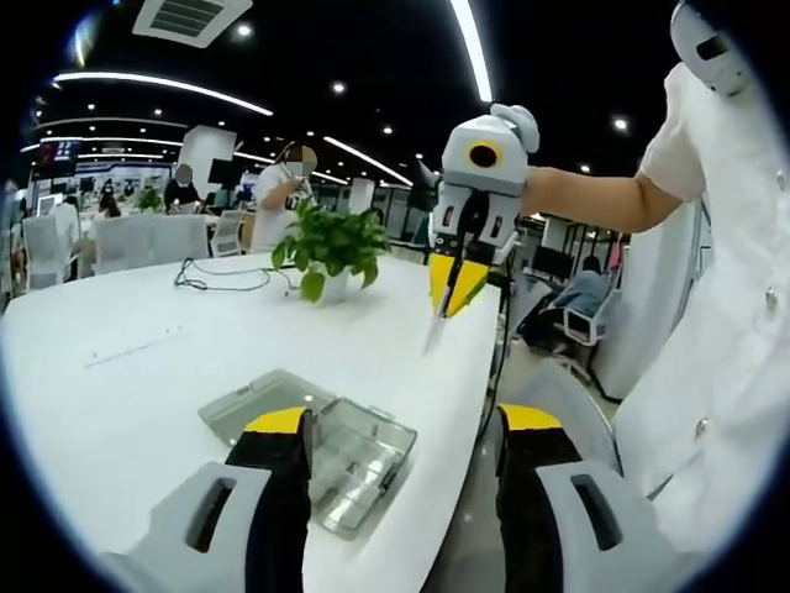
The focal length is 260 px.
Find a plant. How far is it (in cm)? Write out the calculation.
Position in the image: (341, 241)
Edge pixels: (306, 299), (351, 215)
Size in pixels = sqrt((351 - 306)**2 + (299 - 215)**2) = 95 px
Real size ~ 26.9 cm
Depth = focal length * real size / size in pixels = 260 * 26.9 / 95 = 73.6 cm
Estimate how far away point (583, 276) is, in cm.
213.2
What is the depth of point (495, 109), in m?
0.188
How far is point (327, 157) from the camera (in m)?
5.307
